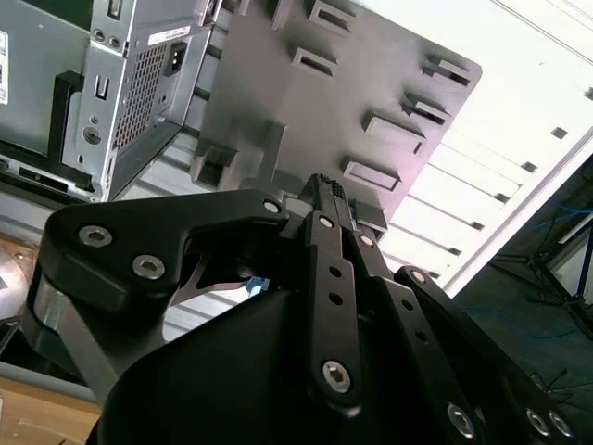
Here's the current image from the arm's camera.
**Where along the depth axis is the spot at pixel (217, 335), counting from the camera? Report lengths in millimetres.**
70 millimetres from the camera.

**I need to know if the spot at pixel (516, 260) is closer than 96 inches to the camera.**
yes

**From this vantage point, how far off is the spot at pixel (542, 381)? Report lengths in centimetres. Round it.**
Estimated at 177 centimetres.

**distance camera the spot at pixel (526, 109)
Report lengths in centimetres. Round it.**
It's 34 centimetres away.

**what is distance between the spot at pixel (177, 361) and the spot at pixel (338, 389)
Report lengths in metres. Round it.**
Roughly 0.03 metres.

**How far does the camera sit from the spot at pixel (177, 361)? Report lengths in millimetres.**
Looks like 62 millimetres.

